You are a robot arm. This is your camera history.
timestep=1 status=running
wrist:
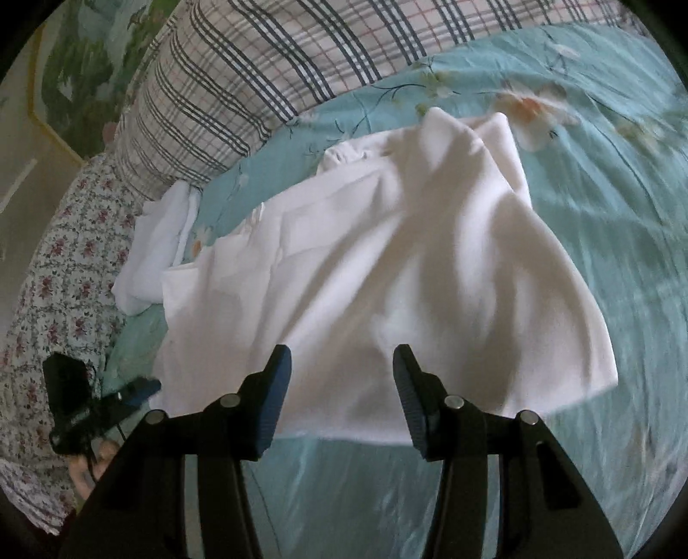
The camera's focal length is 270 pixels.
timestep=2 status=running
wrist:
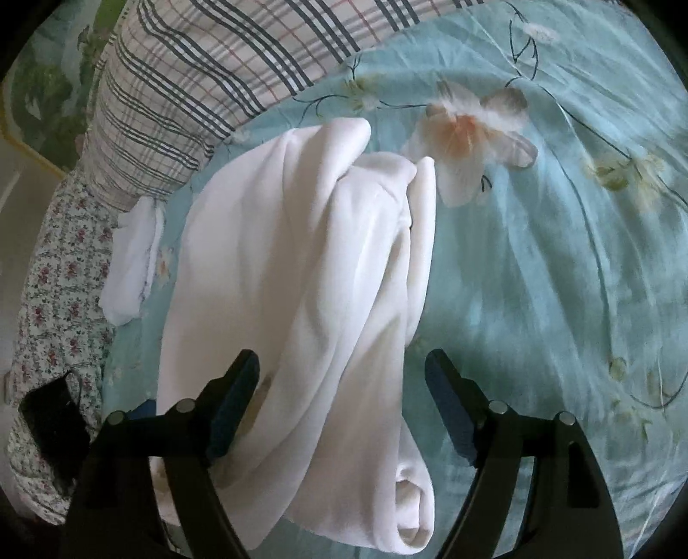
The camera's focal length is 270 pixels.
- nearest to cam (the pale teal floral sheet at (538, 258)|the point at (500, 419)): The point at (500, 419).
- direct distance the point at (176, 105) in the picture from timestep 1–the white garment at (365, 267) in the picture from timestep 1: 53 cm.
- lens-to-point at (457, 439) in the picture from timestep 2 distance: 7 cm.
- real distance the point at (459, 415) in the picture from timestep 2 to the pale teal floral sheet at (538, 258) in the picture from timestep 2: 8 cm.
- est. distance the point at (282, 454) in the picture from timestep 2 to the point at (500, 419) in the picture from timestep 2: 8 cm.
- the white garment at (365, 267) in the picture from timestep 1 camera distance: 19 cm.
